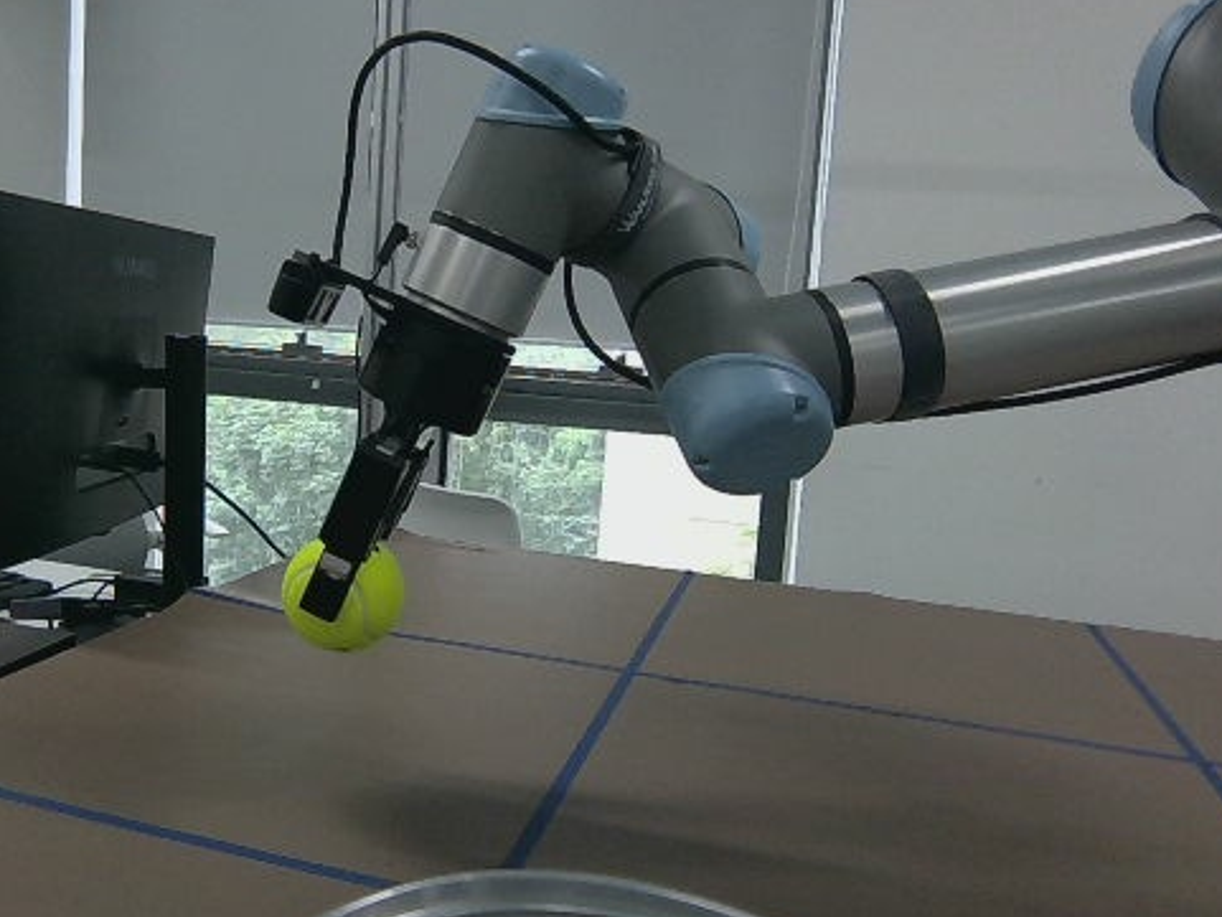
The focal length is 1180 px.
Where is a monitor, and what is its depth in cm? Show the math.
Pixel: (80, 298)
Edges: (70, 544), (84, 209)
Apparent span = sqrt((84 - 70)^2 + (544 - 209)^2) = 335 px
Real span ≈ 31.3 cm
Depth = focal length * real span / apparent span = 1180 * 31.3 / 335 = 110.3 cm
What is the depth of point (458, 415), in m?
0.61
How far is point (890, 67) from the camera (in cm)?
227.4
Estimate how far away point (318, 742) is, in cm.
74.3
